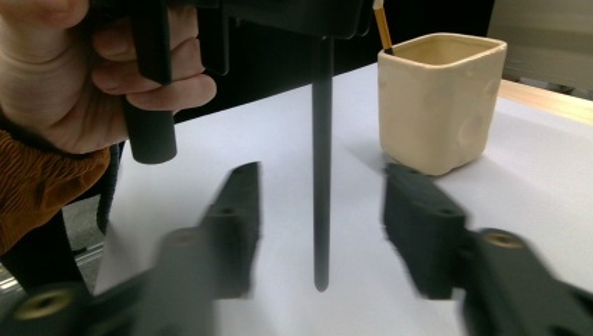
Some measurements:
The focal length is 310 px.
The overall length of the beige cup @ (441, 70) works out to 14 cm.
